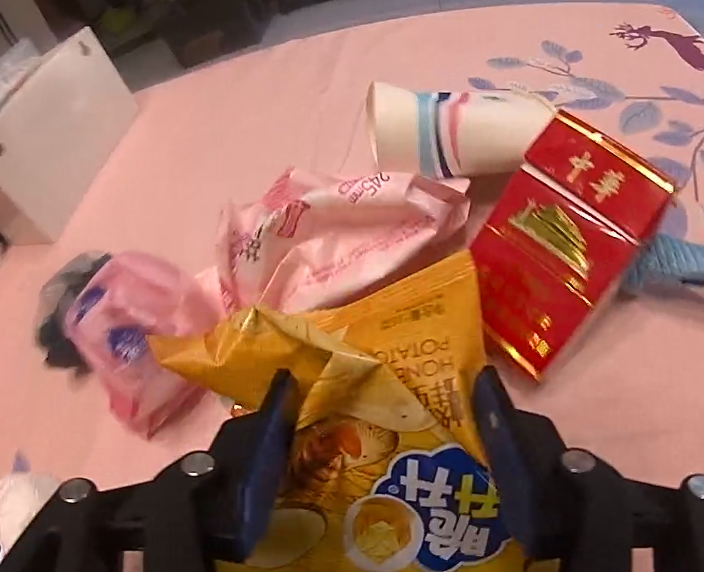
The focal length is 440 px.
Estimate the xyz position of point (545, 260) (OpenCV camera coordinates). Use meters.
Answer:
(0.071, -0.009, 0.149)

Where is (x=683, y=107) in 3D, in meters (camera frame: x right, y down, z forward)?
(0.227, -0.123, 0.221)

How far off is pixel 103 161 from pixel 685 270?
18.62 inches

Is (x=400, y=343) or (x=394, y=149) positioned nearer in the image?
(x=400, y=343)

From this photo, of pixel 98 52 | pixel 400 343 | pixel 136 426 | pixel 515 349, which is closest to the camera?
pixel 400 343

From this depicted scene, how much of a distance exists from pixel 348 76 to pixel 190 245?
186mm

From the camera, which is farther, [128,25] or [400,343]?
[128,25]

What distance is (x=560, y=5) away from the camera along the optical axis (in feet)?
1.072

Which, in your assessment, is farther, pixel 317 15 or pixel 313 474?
pixel 317 15

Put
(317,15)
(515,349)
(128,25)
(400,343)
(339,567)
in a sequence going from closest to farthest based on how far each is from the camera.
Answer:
(339,567)
(400,343)
(515,349)
(317,15)
(128,25)

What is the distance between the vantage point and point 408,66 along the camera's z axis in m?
0.317

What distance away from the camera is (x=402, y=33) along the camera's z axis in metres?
0.352

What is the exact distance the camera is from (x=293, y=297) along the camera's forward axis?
7.44 inches

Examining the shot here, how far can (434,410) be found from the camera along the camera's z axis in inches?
4.48

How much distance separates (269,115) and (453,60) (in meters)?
0.153

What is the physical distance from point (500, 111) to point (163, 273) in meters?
0.169

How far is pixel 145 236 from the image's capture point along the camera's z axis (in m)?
0.291

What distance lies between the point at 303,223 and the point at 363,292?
0.127 ft

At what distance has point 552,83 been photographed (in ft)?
0.865

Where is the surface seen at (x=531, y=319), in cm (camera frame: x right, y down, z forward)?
(6.6, 1.3, 15.2)

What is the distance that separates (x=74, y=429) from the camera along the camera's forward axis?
0.721ft

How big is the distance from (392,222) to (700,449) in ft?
0.532

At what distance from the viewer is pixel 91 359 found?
6.80 inches
